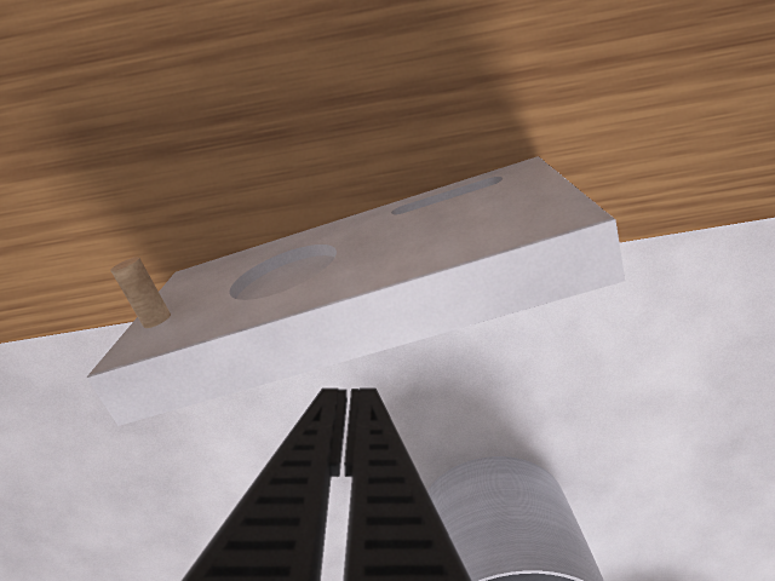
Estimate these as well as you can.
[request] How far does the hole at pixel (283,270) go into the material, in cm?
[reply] 0.5 centimeters
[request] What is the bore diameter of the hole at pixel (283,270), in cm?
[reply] 4.3 centimeters
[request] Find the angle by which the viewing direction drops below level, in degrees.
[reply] 65°
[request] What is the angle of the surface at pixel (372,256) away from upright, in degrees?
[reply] 0°
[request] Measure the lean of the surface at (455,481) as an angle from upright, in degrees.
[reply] 3°
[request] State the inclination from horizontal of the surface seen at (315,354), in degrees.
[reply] 0°
